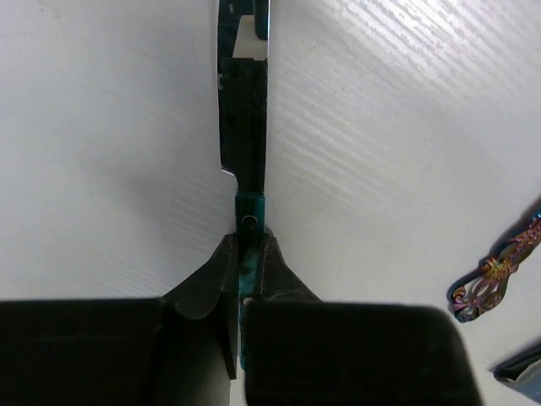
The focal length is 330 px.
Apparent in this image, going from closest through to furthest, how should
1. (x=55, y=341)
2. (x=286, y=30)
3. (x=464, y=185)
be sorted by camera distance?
1. (x=55, y=341)
2. (x=286, y=30)
3. (x=464, y=185)

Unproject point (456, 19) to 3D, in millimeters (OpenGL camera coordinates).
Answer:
(60, 58, -102)

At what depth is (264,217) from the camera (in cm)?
14.3

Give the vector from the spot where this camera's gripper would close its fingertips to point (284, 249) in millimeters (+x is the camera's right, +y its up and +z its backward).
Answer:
(15, -3, -3)

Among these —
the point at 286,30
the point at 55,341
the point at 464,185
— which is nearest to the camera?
the point at 55,341

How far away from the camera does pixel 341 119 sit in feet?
0.395

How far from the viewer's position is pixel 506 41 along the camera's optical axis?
105mm

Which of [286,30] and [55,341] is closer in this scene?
[55,341]

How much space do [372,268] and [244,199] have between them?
0.070 metres

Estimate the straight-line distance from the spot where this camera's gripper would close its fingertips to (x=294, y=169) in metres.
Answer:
0.040

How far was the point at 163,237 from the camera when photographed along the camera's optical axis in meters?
0.152

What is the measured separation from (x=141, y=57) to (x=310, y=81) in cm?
5.9

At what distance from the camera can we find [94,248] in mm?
158

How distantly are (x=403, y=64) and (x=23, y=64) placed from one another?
0.432 ft

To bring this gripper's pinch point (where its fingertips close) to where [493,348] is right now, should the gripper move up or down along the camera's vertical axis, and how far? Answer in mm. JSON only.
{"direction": "down", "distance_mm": 62}

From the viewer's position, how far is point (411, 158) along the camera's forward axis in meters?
0.127

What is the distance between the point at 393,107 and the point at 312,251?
70 millimetres

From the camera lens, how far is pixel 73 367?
3.1cm

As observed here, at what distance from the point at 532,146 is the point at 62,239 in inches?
7.92

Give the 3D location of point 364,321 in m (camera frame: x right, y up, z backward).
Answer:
(0.010, -0.012, -0.033)

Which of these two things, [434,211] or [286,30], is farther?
[434,211]

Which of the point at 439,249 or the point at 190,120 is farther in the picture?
the point at 439,249

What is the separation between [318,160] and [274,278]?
5.5cm

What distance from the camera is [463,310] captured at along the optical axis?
164 millimetres

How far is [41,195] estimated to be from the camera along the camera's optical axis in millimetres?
144

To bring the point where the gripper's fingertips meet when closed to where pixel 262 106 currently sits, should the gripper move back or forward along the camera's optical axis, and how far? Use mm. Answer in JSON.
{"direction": "back", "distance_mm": 32}

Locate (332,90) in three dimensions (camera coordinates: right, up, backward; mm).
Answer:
(24, 40, -115)
